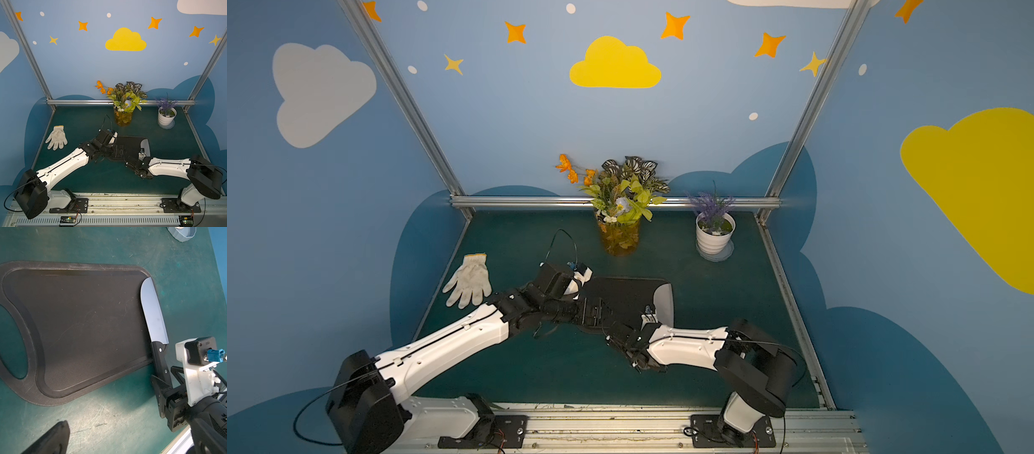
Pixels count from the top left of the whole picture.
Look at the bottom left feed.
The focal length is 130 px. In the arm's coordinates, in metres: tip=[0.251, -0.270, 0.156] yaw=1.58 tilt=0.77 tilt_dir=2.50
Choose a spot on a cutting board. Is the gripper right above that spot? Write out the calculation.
Cutting board: pixel (79, 325)
Going straight down, the gripper lands at: (89, 387)
Offset right in the picture ~ -0.020 m
Offset up in the picture ~ 0.099 m
Picture right, in the arm's axes = (cos(yaw), sin(yaw)) = (cos(1.58), sin(1.58)) = (-0.009, 1.000)
Picture up, in the arm's axes = (-sin(yaw), cos(yaw)) = (-1.000, -0.009)
Move = offset right * picture right + offset up * picture up = -0.020 * (-0.009, 1.000) + 0.099 * (-1.000, -0.009) = (-0.099, -0.021) m
Target = tip + move = (0.251, -0.270) + (-0.099, -0.021) = (0.152, -0.291) m
Distance to move = sqrt((-0.099)**2 + (-0.021)**2) = 0.101 m
Lined up (within 0.02 m)? 0.101 >= 0.02, so no
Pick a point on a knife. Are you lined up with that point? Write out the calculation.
Knife: pixel (154, 315)
Going straight down, the gripper lands at: (89, 387)
Offset right in the picture ~ 0.136 m
Offset up in the picture ~ 0.140 m
Picture right, in the arm's axes = (cos(yaw), sin(yaw)) = (cos(1.58), sin(1.58)) = (-0.009, 1.000)
Picture up, in the arm's axes = (-sin(yaw), cos(yaw)) = (-1.000, -0.009)
Move = offset right * picture right + offset up * picture up = 0.136 * (-0.009, 1.000) + 0.140 * (-1.000, -0.009) = (-0.141, 0.135) m
Target = tip + move = (0.251, -0.270) + (-0.141, 0.135) = (0.110, -0.135) m
Distance to move = sqrt((-0.141)**2 + 0.135**2) = 0.195 m
Lined up (within 0.02 m)? 0.195 >= 0.02, so no
